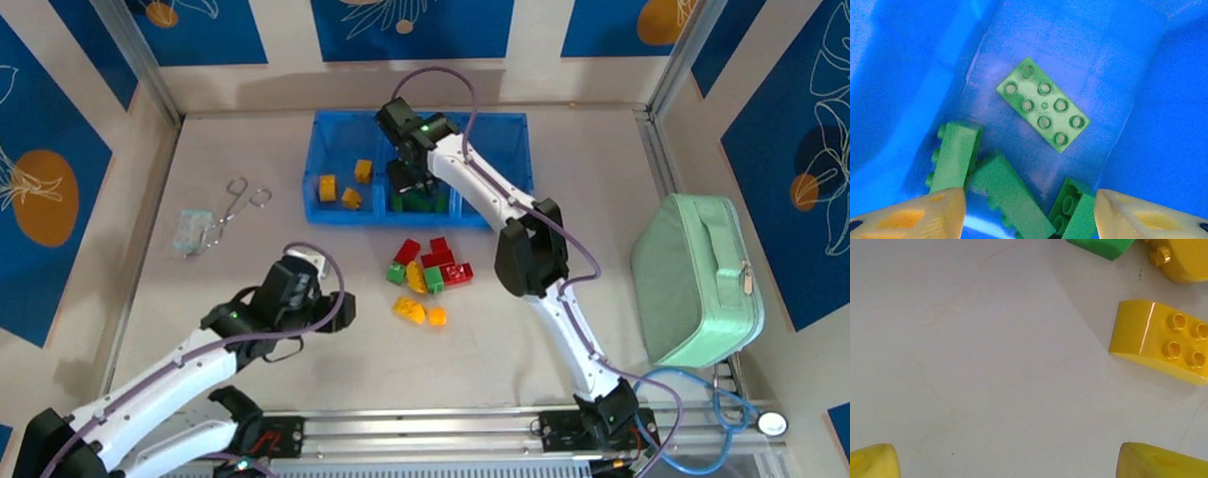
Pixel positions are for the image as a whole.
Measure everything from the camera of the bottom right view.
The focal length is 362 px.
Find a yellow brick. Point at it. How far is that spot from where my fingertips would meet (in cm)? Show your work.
Where the fingertips would meet: at (1007, 462), depth ≈ 9.4 cm
Yellow brick: at (1164, 340), depth ≈ 19.1 cm
Forward = object depth - fingertip depth = 19.1 - 9.4 = 9.7 cm
Right of the fingertips ≈ 8.5 cm
Down from the fingertips ≈ -2.8 cm
Total distance = sqrt(forward^2 + right^2 + down^2) = sqrt(9.7^2 + 8.5^2 + (-2.8)^2) = 13.2 cm
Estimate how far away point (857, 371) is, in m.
0.16
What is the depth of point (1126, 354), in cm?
19.5
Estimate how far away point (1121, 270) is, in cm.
21.3
